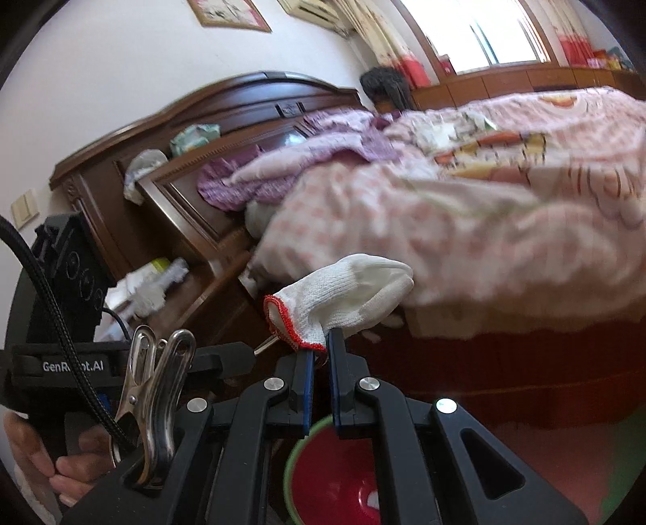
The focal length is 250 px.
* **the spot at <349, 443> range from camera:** 40 centimetres
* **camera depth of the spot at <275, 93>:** 98 centimetres
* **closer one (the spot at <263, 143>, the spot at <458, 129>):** The spot at <458, 129>
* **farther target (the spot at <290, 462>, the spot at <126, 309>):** The spot at <126, 309>
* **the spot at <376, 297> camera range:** 14 centimetres
